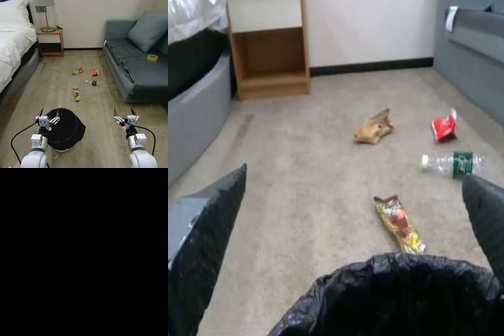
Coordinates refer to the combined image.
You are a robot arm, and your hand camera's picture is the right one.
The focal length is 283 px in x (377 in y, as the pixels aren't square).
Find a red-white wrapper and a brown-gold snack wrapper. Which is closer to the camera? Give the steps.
Red-white wrapper: pixel (445, 127), depth: about 105.9 cm
Brown-gold snack wrapper: pixel (400, 224), depth: about 71.6 cm
Depths: 71.6 < 105.9
Closer: brown-gold snack wrapper
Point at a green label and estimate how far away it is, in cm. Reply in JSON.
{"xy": [457, 164], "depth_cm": 84.6}
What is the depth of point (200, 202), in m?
0.104
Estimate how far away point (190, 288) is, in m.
0.092
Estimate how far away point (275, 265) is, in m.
0.653
